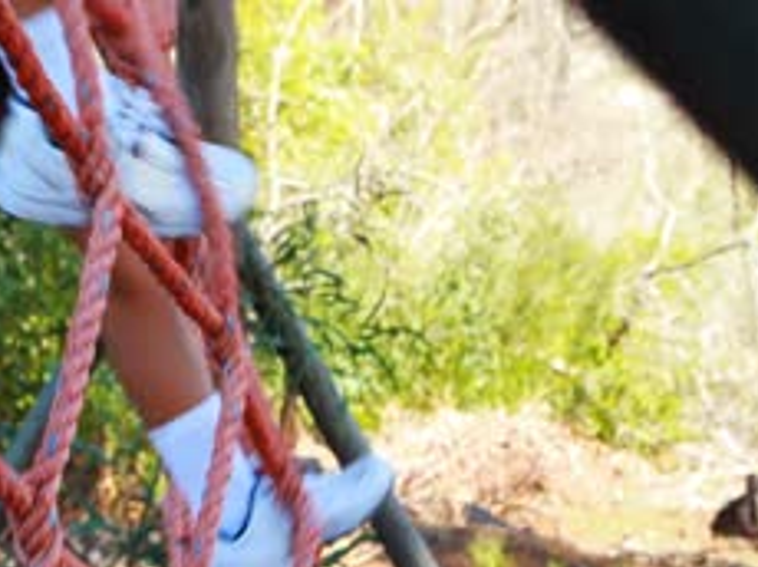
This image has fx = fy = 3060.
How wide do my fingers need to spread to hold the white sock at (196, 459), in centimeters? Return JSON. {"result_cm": 6.4}
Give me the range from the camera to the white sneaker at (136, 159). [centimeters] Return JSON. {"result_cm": 242.5}
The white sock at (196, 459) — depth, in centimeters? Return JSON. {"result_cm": 265.3}
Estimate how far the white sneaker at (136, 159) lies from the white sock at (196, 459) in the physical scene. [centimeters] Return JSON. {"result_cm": 33.6}
